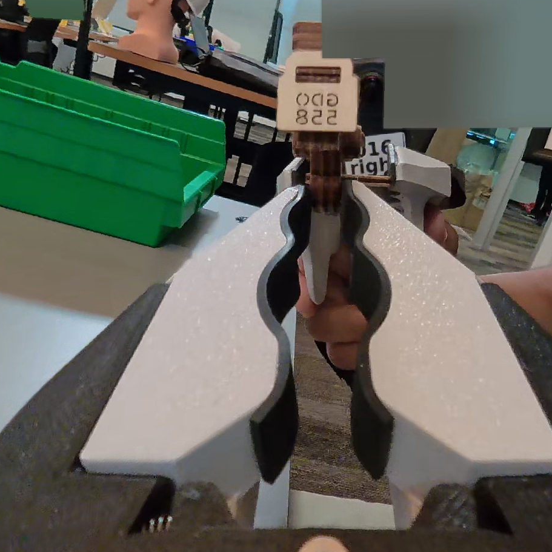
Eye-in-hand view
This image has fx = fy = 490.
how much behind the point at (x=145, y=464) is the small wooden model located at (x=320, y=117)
47 millimetres
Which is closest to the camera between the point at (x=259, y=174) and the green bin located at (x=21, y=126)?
the green bin located at (x=21, y=126)
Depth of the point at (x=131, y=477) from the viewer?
67 millimetres
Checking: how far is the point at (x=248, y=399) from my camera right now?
75 millimetres
